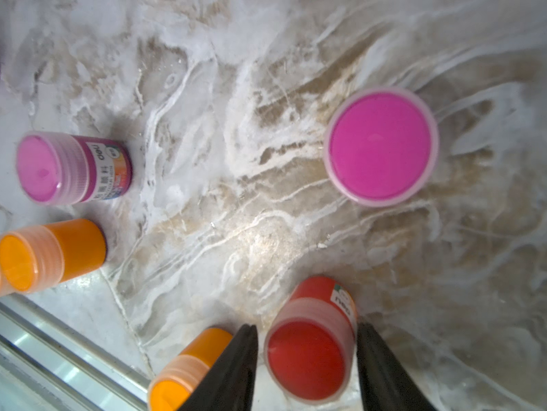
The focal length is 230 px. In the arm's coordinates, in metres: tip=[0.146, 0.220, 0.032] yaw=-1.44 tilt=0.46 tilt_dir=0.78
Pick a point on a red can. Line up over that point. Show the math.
Red can: at (307, 363)
Going straight down, the gripper lands at: (308, 335)
Offset right in the image ~ 0.004 m
Offset up in the image ~ -0.001 m
Image right, in the arm's axes = (cos(yaw), sin(yaw)) = (cos(-1.44), sin(-1.44)) = (0.130, -0.991)
Image up, in the arm's axes = (-sin(yaw), cos(yaw)) = (0.991, 0.130)
Move = offset right * image right + offset up * image up = 0.004 * (0.130, -0.991) + (-0.001) * (0.991, 0.130) = (0.000, -0.004) m
New position = tip + move = (0.146, 0.220) + (0.000, -0.004) = (0.146, 0.216) m
Distance to move = sqrt(0.000**2 + (-0.004)**2) = 0.004 m
Lined up to begin with (within 0.02 m)? 0.004 < 0.02, so yes
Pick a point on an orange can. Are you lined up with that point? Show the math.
Orange can: at (185, 370)
Going straight down, the gripper lands at: (308, 335)
Offset right in the image ~ -0.057 m
Offset up in the image ~ -0.022 m
Image right, in the arm's axes = (cos(yaw), sin(yaw)) = (cos(-1.44), sin(-1.44)) = (0.130, -0.991)
Image up, in the arm's axes = (-sin(yaw), cos(yaw)) = (0.991, 0.130)
Move = offset right * image right + offset up * image up = -0.057 * (0.130, -0.991) + (-0.022) * (0.991, 0.130) = (-0.029, 0.054) m
New position = tip + move = (0.146, 0.220) + (-0.029, 0.054) = (0.117, 0.274) m
Distance to move = sqrt((-0.029)**2 + 0.054**2) = 0.061 m
Lined up (within 0.02 m)? 0.061 >= 0.02, so no
